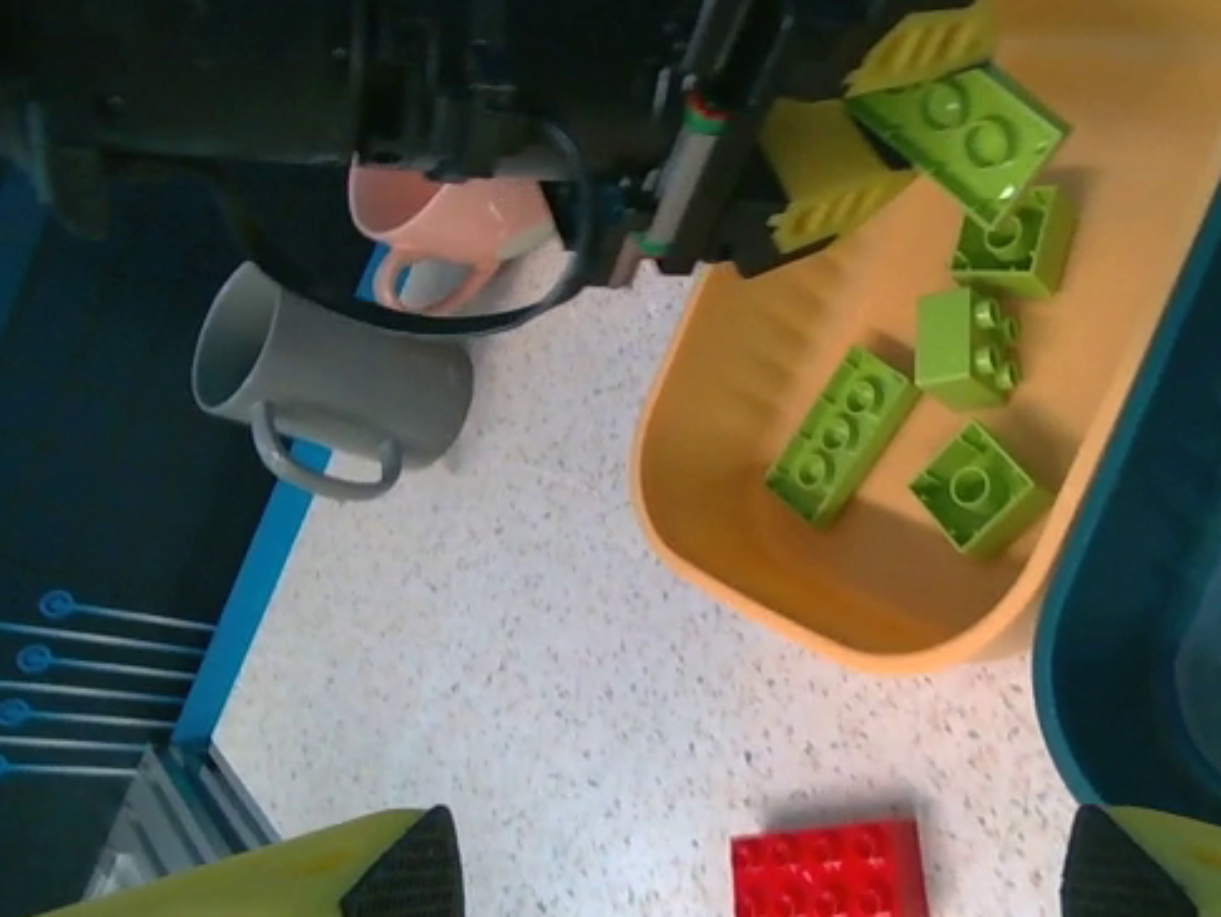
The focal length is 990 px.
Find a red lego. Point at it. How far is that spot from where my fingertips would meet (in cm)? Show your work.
Where the fingertips would meet: pixel (762, 857), depth ≈ 9.3 cm
Red lego: pixel (825, 878), depth ≈ 31.6 cm
Ahead = object depth - fingertip depth = 31.6 - 9.3 = 22.3 cm
Right of the fingertips ≈ 2.4 cm
Down from the fingertips ≈ 8.9 cm
Straight-line distance = √(ahead² + right² + down²) = √(22.3² + 2.4² + 8.9²) = 24.1 cm
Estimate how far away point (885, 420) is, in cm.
34.9
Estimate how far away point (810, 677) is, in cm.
36.0
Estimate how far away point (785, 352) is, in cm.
38.2
